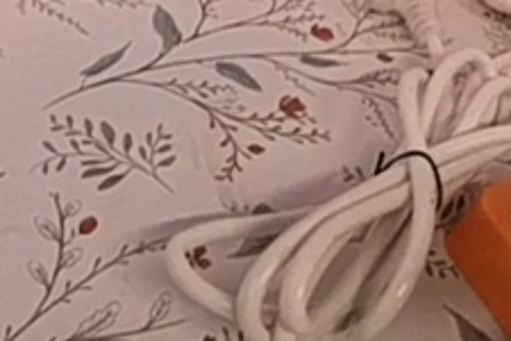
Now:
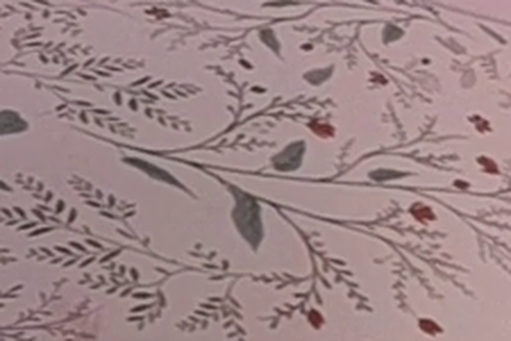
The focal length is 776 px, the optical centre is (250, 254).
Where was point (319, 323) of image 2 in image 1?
out of view
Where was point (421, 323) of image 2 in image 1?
out of view
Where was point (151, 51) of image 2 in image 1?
out of view
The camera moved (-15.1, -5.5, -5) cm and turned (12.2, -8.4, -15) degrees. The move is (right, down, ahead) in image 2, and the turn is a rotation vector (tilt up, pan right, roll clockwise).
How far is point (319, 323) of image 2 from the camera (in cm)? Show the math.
Match in image 1: out of view, so can't triangulate
Depth by eye ~ 33.8 cm
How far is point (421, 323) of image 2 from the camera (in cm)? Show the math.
Match in image 1: out of view, so can't triangulate
Depth by eye ~ 35.3 cm
